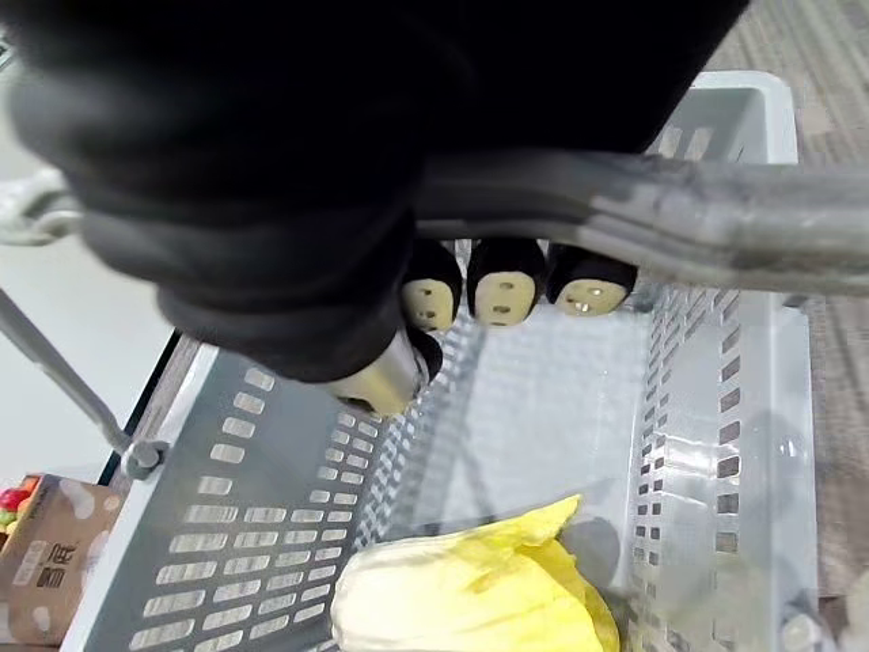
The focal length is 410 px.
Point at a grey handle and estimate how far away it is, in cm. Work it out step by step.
Location: (752, 227)
Edges: (641, 266), (649, 157)
Size in pixels = √((649 − 641)² + (266 − 157)²) = 109 px
Actual size ≈ 1.7 cm
Distance from the camera = focal length × actual size / size in pixels = 410 × 1.7 / 109 = 6.4 cm
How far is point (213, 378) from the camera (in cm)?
22.1
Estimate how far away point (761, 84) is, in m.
0.188
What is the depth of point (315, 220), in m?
0.054
